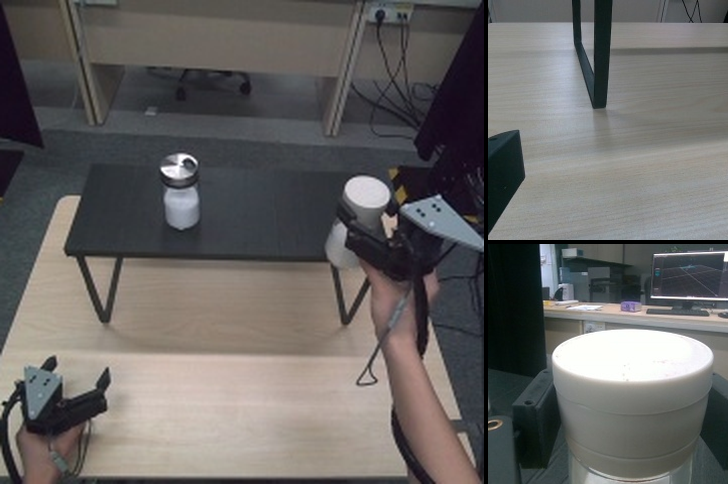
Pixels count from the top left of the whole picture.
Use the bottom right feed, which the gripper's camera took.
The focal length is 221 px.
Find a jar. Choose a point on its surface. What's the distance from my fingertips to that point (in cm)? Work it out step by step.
Where the fingertips would meet: at (622, 378), depth ~ 11.2 cm
Jar: at (633, 400), depth ~ 5.9 cm
Ahead = object depth - fingertip depth = 5.9 - 11.2 = -5.3 cm
Right of the fingertips ~ -0.1 cm
Down from the fingertips ~ 0.3 cm
Straight-line distance = sqrt(ahead**2 + right**2 + down**2) = sqrt((-5.3)**2 + (-0.1)**2 + 0.3**2) = 5.3 cm
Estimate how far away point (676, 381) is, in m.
0.059
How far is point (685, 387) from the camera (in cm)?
6.1
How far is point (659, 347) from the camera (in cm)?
7.9
